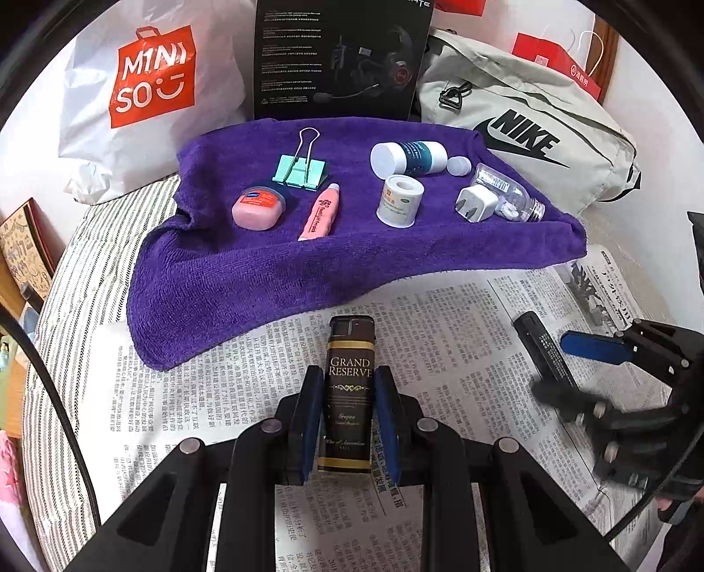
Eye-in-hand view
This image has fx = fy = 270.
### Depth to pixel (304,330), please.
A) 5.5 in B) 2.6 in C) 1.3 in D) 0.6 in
A) 5.5 in

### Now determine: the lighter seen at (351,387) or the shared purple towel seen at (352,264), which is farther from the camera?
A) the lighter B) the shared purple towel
B) the shared purple towel

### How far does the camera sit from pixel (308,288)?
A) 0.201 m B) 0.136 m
B) 0.136 m

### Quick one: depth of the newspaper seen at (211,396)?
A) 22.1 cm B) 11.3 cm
B) 11.3 cm

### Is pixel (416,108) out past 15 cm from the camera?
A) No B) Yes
B) Yes

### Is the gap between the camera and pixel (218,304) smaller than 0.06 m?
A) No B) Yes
A) No

